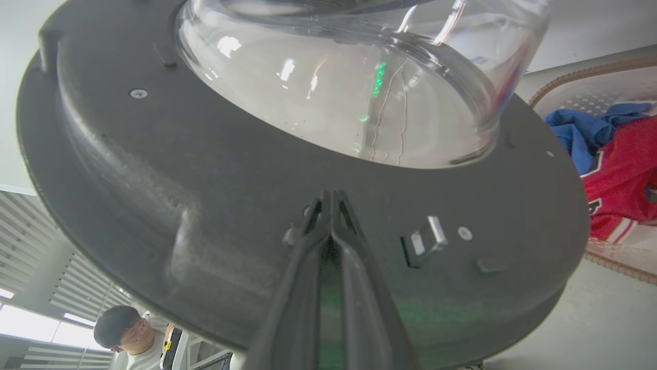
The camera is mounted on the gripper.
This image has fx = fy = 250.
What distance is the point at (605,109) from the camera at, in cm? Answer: 35.9 cm
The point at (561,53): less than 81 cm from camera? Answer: yes
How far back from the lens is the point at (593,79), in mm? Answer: 325 mm
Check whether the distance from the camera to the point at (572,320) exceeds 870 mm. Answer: no
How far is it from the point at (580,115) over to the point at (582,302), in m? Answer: 0.314 m
